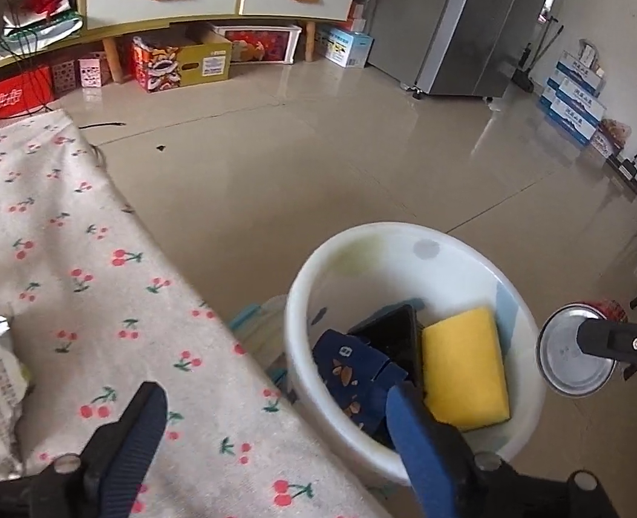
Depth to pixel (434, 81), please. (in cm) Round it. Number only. 130
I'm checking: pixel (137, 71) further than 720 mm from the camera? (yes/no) Yes
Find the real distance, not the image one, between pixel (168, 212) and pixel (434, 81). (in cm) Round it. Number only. 117
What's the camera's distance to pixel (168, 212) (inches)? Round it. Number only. 25
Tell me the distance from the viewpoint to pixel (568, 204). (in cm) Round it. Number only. 124
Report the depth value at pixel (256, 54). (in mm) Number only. 1184
